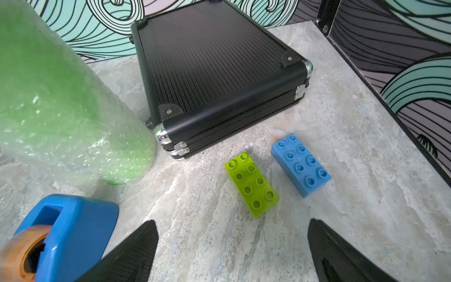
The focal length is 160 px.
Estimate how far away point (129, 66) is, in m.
0.361
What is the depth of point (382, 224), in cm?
16.1
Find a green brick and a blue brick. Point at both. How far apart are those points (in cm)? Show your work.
Green brick: pixel (251, 183), depth ≈ 17.7 cm
Blue brick: pixel (301, 164), depth ≈ 17.8 cm
Gap in the image plane ≈ 6.0 cm
Depth gap = 17.8 - 17.7 = 0.1 cm
Total distance = √(gap in the image plane² + depth gap²) = √(6.0² + 0.1²) = 6.0 cm
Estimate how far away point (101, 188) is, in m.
0.211
